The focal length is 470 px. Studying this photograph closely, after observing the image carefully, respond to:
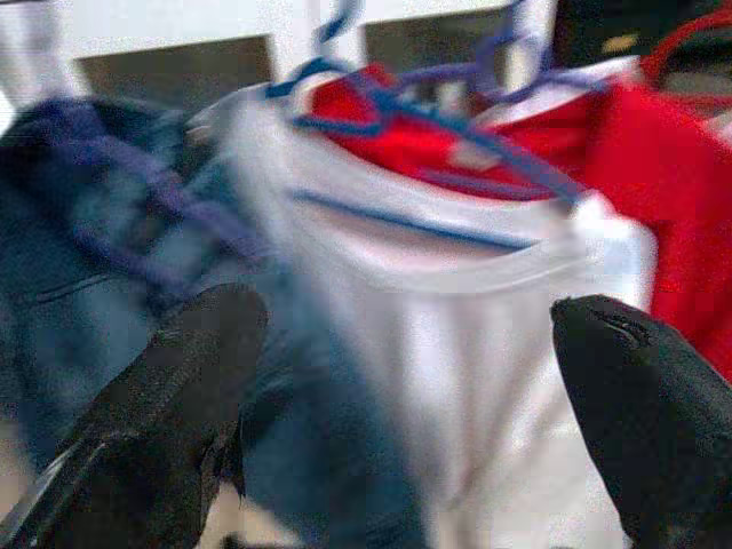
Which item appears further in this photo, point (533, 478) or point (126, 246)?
point (533, 478)

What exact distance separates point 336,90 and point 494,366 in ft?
0.642

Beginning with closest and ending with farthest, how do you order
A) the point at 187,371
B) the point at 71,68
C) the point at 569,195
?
the point at 187,371 < the point at 569,195 < the point at 71,68

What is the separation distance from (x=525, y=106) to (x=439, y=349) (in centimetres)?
16.1

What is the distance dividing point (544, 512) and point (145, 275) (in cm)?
30.0

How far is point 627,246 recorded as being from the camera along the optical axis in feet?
0.678

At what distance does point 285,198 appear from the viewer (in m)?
0.301

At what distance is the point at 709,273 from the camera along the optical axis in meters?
0.261

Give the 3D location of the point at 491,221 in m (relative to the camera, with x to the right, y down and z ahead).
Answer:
(0.061, -0.026, 0.233)

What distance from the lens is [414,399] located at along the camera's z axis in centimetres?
33.9

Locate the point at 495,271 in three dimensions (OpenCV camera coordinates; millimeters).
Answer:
(66, -1, 244)

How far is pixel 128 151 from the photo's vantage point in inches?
9.11

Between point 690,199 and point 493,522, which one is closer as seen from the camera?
point 690,199

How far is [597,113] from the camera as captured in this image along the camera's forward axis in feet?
0.859

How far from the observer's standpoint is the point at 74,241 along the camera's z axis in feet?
0.819

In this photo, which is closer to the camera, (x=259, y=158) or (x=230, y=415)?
(x=230, y=415)

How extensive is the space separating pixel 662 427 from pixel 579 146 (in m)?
0.239

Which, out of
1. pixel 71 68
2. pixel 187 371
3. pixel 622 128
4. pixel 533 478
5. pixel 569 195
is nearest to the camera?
pixel 187 371

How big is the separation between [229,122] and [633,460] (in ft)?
0.934

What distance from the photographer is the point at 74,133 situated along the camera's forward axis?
21.5 centimetres

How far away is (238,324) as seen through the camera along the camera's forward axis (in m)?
0.087

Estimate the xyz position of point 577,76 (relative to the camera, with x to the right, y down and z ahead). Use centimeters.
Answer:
(11.5, -10.9, 25.7)

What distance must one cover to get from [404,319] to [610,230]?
13.5 centimetres
